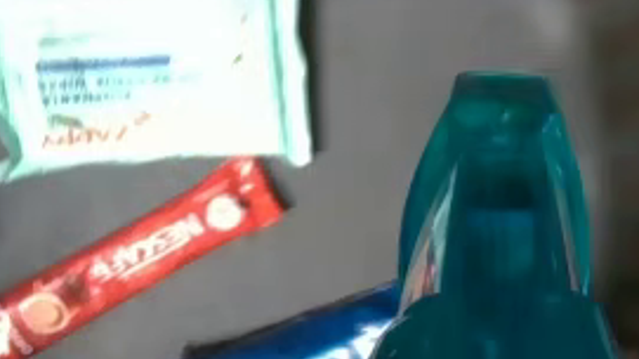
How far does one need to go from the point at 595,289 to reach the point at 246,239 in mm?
182

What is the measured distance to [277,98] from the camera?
13.56 inches

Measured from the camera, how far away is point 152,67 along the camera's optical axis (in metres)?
0.334

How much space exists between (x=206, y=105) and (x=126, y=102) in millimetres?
31

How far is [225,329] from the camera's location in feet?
1.194

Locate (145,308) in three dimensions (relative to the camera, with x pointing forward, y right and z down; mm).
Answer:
(361, -75, 58)

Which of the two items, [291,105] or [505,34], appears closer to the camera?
[291,105]

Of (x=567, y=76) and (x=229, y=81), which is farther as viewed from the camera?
(x=567, y=76)

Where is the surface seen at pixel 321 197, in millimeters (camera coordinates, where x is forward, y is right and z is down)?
(366, 2, 8)

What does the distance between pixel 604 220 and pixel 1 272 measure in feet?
0.914

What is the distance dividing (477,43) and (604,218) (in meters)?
0.109

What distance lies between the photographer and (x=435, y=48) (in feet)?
1.212

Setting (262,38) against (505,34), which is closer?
(262,38)

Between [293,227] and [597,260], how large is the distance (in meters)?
0.158

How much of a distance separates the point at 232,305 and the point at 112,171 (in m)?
0.079

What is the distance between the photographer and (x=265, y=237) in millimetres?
365

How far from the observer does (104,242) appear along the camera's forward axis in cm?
35.5

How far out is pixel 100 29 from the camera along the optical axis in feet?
1.082

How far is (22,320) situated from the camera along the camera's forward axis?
1.151 feet

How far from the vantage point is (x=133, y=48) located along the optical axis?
33.2cm

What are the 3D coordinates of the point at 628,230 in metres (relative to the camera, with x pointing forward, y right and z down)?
(0.358, 0.152, 0.025)
